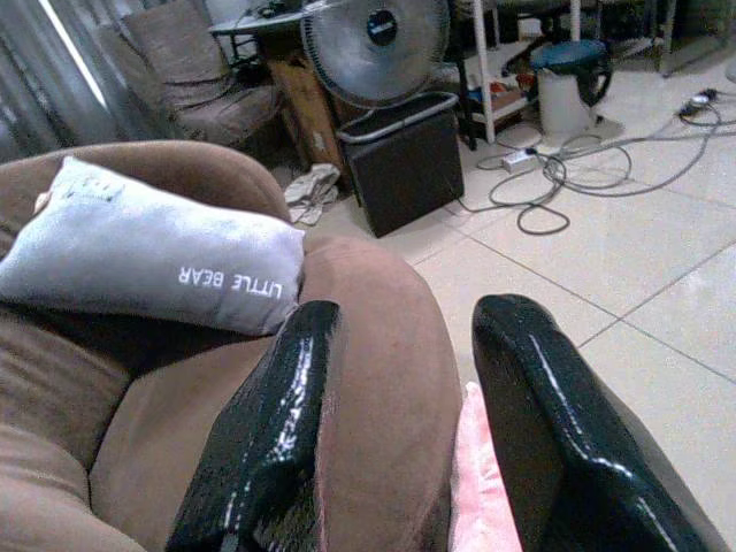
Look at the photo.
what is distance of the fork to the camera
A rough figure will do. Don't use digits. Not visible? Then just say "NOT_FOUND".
NOT_FOUND
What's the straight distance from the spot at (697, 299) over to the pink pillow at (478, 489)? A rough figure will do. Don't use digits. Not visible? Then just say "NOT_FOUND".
eighty-five centimetres
